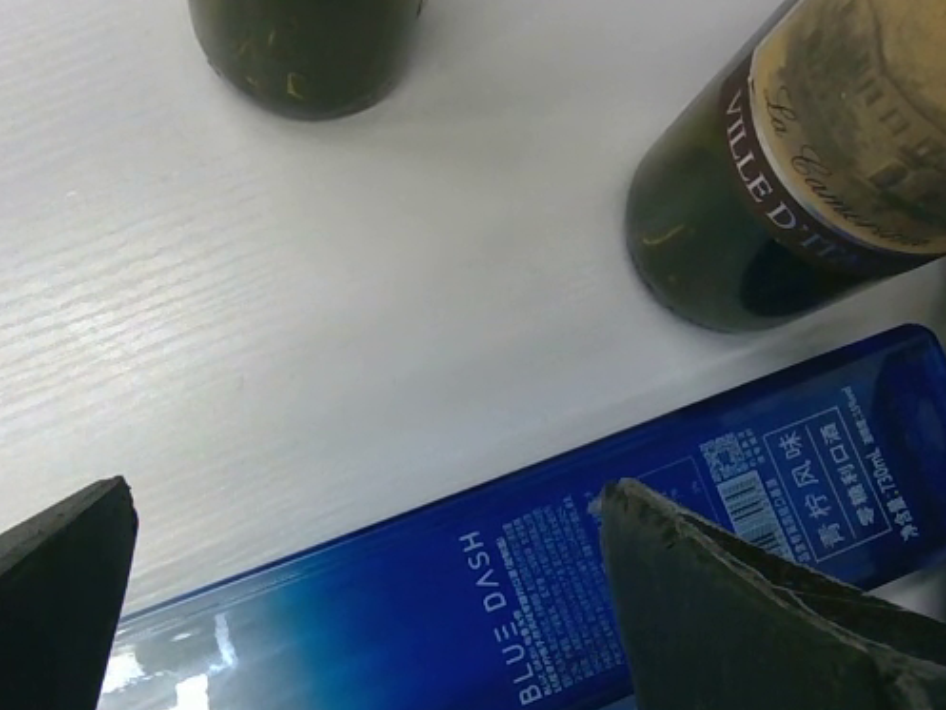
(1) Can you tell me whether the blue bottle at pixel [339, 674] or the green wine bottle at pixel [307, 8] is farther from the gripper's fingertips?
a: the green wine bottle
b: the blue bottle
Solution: a
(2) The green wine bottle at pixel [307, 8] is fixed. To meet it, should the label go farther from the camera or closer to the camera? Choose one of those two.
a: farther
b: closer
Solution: a
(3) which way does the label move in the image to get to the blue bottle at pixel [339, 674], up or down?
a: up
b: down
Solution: b
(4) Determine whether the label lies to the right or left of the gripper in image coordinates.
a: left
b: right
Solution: b
